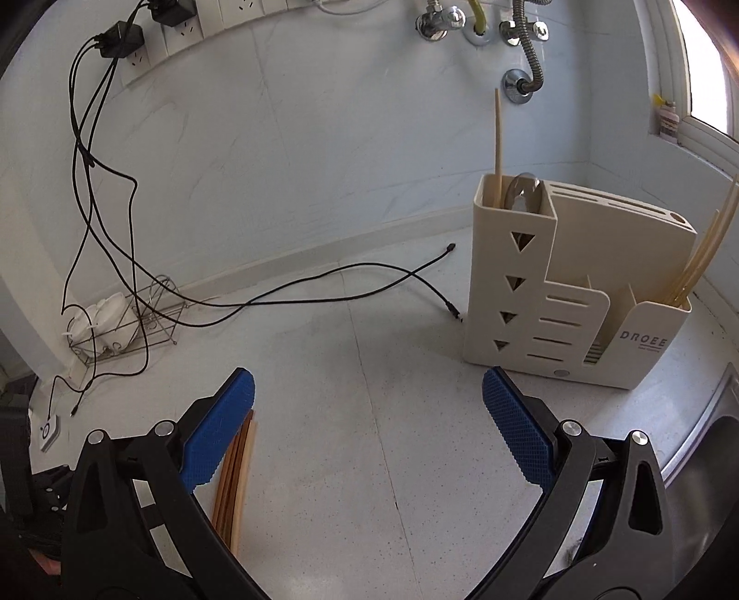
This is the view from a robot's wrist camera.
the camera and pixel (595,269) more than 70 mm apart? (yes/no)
yes

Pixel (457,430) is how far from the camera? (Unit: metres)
0.22 m

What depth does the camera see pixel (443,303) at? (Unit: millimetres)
345 mm

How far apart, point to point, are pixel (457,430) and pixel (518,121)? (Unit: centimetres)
47 cm

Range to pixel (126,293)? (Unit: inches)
16 in

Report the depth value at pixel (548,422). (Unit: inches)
3 in

